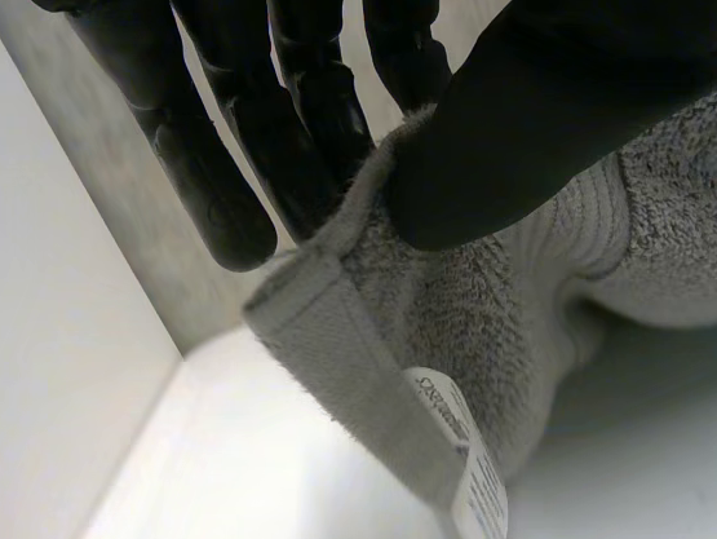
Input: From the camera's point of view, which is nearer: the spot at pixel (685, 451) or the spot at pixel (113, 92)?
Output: The spot at pixel (685, 451)
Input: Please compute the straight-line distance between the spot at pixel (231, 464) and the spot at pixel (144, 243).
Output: 385 mm
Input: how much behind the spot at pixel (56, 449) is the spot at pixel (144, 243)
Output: 252 mm
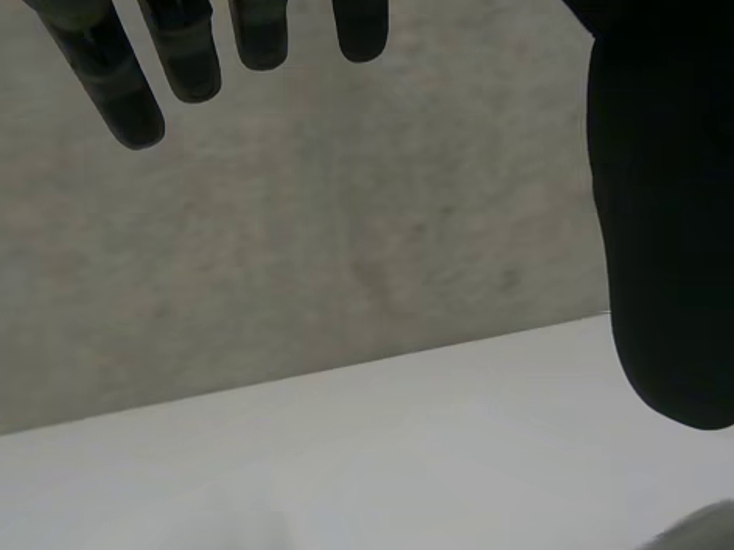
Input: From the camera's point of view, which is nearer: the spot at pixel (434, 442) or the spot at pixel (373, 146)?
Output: The spot at pixel (434, 442)
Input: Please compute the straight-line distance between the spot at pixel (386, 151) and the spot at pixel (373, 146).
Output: 16 mm
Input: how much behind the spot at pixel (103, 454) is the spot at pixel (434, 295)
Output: 183 mm
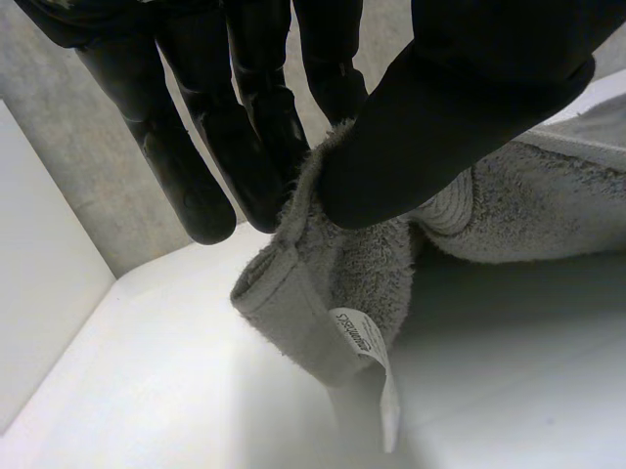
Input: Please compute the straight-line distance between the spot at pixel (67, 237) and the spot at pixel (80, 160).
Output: 125 mm
